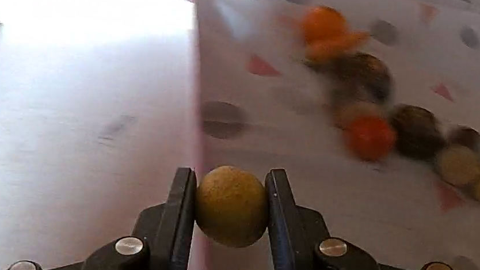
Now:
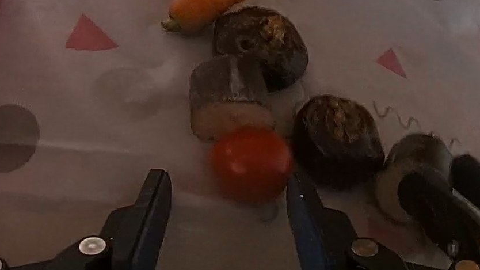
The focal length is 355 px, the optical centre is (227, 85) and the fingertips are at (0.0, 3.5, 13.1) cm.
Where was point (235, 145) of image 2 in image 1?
[364, 125]
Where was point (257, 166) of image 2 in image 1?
[377, 137]
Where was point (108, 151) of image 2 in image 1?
[290, 130]
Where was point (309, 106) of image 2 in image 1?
[399, 110]
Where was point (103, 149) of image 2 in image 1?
[287, 129]
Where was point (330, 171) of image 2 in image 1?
[410, 148]
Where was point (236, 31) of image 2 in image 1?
[353, 66]
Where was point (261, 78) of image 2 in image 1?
[373, 91]
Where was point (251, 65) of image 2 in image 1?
[364, 84]
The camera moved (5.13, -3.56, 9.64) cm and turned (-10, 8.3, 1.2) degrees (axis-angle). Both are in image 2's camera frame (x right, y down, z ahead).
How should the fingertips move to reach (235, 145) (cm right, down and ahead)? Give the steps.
Match in image 1: (364, 125)
Lens distortion: small
Without the rotation = (364, 125) rotated by (10, -8.3, -1.2) degrees = (307, 60)
Shift in y = 60 - 145 = -85 px
Pixels from centre = 60 - 85 = -25 px
Depth = (focal length * move down - pixels from centre * move ahead) / shift = (355 * (-3.56) - (-25) * 9.64) / (-85) = (-1263.8 - (-241)) / (-85) = -1022.8 / (-85) = 12.0 cm
Right of the camera = (x - centre x) * depth / focal length = (235 - 227) * 12.0 / 355 = 0.3 cm
Down from the camera = (y - centre y) * depth / focal length = (145 - 85) * 12.0 / 355 = 2.0 cm
Offset = (right, down, depth) - fingertips = (0.3, 2.0, 12.0) - (0.0, 3.5, 13.1) = (0.3, -1.5, -1.1) cm
Between the fingers? maybe
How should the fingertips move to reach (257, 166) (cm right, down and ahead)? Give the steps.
Match in image 1: (377, 137)
Lens distortion: significant, but it mostly cancels in the depth
Without the rotation = (377, 137) rotated by (10, -8.3, -1.2) degrees = (319, 71)
Shift in y = 71 - 166 = -95 px
Pixels from centre = 71 - 85 = -14 px
Depth = (focal length * move down - pixels from centre * move ahead) / shift = (355 * (-3.56) - (-14) * 9.64) / (-95) = (-1263.8 - (-134.96)) / (-95) = -1128.84 / (-95) = 11.9 cm
Right of the camera = (x - centre x) * depth / focal length = (257 - 227) * 11.9 / 355 = 1.0 cm
Down from the camera = (y - centre y) * depth / focal length = (166 - 85) * 11.9 / 355 = 2.7 cm
Offset = (right, down, depth) - fingertips = (1.0, 2.7, 11.9) - (0.0, 3.5, 13.1) = (1.0, -0.8, -1.2) cm
Between the fingers? maybe
